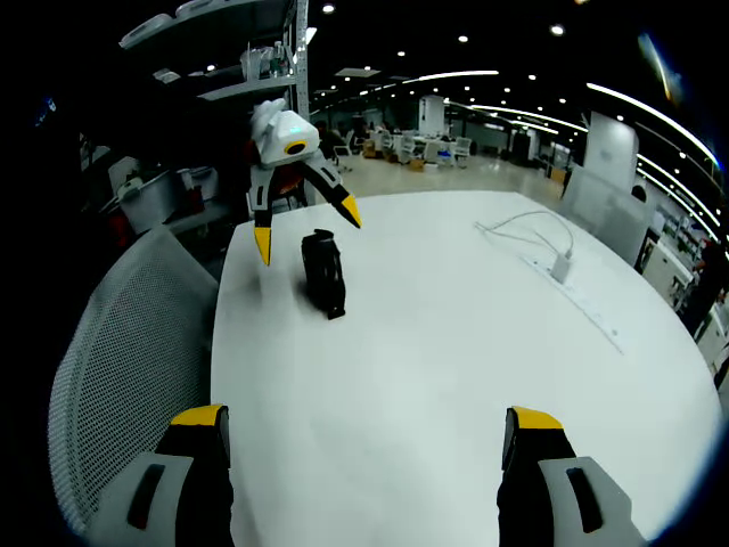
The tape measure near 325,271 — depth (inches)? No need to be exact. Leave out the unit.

12

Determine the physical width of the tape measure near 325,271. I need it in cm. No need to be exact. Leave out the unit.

5

